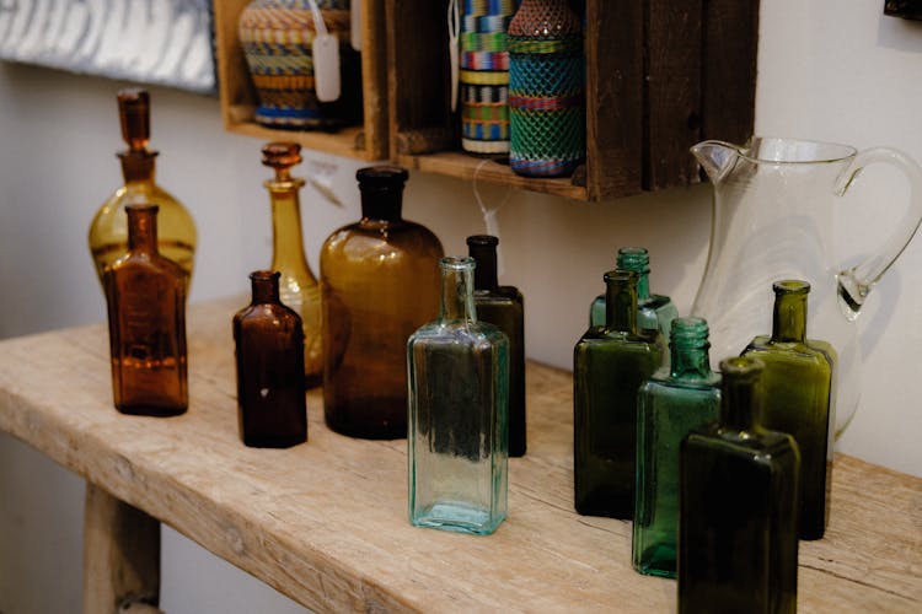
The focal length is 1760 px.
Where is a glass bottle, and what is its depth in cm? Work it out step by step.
Position in the image: (459, 413)
Edges: (456, 258), (459, 531)
Size in the image = sqrt((459 - 456)^2 + (531 - 258)^2) = 273 px
Actual size ≈ 17.4 cm
Distance from the camera = focal length * actual size / size in the image = 1760 * 17.4 / 273 = 112.2 cm
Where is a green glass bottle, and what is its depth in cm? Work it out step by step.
Position in the image: (664, 439)
Edges: (644, 571), (693, 318)
Size in the image = sqrt((693 - 644)^2 + (571 - 318)^2) = 258 px
Actual size ≈ 15.4 cm
Distance from the camera = focal length * actual size / size in the image = 1760 * 15.4 / 258 = 105.1 cm
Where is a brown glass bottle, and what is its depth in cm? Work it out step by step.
Position in the image: (374, 307)
Edges: (362, 435), (389, 167)
Size in the image = sqrt((389 - 362)^2 + (435 - 167)^2) = 269 px
Actual size ≈ 19.5 cm
Distance from the camera = focal length * actual size / size in the image = 1760 * 19.5 / 269 = 127.6 cm
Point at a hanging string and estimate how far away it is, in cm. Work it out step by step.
Position in the image: (491, 214)
Edges: (481, 161), (502, 274)
Size in the image = sqrt((502 - 481)^2 + (274 - 161)^2) = 115 px
Actual size ≈ 9.8 cm
Distance from the camera = focal length * actual size / size in the image = 1760 * 9.8 / 115 = 150.0 cm
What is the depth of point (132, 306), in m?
1.324
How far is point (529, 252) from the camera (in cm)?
147.5
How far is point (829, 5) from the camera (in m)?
1.214
